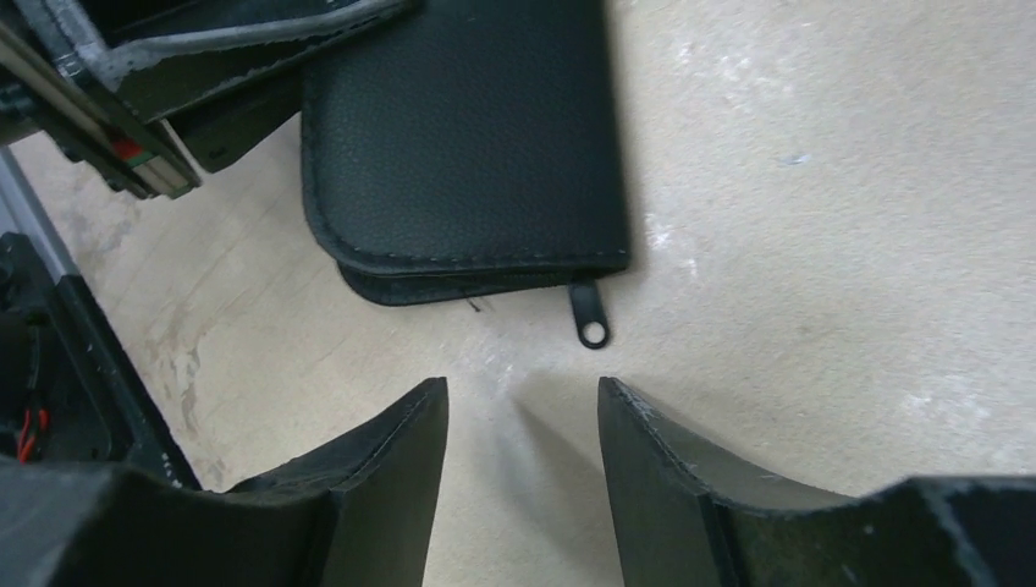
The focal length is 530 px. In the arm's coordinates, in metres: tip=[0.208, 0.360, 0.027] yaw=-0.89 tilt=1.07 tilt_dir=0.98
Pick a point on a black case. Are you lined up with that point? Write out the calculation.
Black case: at (466, 195)
Going straight down, the gripper lands at: (547, 395)
Gap right in the picture ≈ -0.010 m
Gap up in the picture ≈ 0.056 m
Picture right, in the arm's axes = (cos(yaw), sin(yaw)) = (cos(-0.89), sin(-0.89)) = (0.629, -0.777)
Picture up, in the arm's axes = (-sin(yaw), cos(yaw)) = (0.777, 0.629)
Move = gap right × picture right + gap up × picture up = -0.010 × (0.629, -0.777) + 0.056 × (0.777, 0.629) = (0.037, 0.043) m
Goal = tip + move = (0.208, 0.360) + (0.037, 0.043) = (0.245, 0.403) m
Length of the move = √(0.037² + 0.043²) = 0.057 m
Lined up (within 0.02 m)? 0.057 ≥ 0.02, so no
